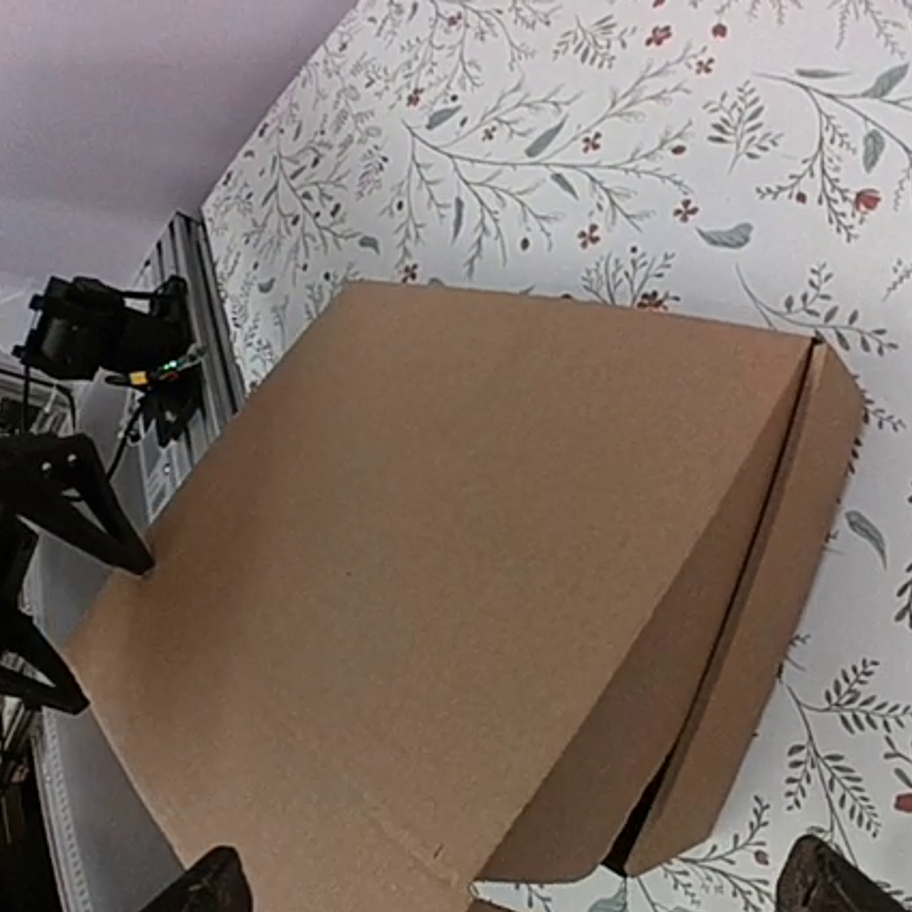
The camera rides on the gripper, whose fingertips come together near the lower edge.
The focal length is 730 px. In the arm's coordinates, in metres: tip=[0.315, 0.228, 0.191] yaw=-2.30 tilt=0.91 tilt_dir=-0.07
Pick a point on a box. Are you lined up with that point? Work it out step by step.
Box: pixel (456, 631)
Spot straight below the gripper: (837, 747)
Gap right in the image: about -0.073 m
Gap up in the image: about 0.045 m
Image right, in the arm's axes = (cos(yaw), sin(yaw)) = (cos(-2.30), sin(-2.30)) = (-0.666, -0.746)
Image up, in the arm's axes = (-sin(yaw), cos(yaw)) = (0.746, -0.666)
Move = gap right * image right + gap up * image up = -0.073 * (-0.666, -0.746) + 0.045 * (0.746, -0.666) = (0.082, 0.024) m
New position = tip + move = (0.315, 0.228) + (0.082, 0.024) = (0.397, 0.252) m
Length of the move = sqrt(0.082^2 + 0.024^2) = 0.085 m
Lined up (within 0.02 m)? 0.085 >= 0.02, so no
